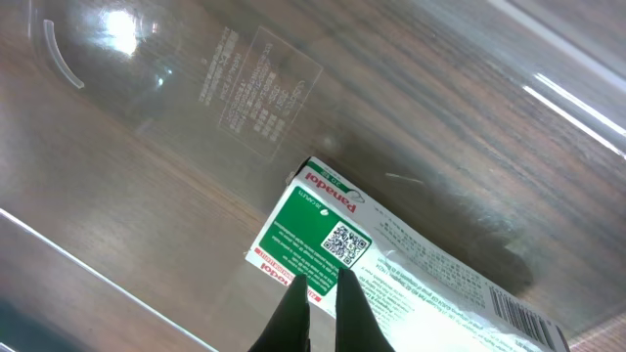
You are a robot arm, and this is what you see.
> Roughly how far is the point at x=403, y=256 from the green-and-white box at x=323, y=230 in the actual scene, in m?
0.031 metres
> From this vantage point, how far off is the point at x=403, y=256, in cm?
11.5 centimetres
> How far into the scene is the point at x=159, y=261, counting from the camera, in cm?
20.1 centimetres
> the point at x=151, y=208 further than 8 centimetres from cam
yes
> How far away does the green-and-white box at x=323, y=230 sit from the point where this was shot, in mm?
117 millimetres
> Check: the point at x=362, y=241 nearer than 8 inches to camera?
yes
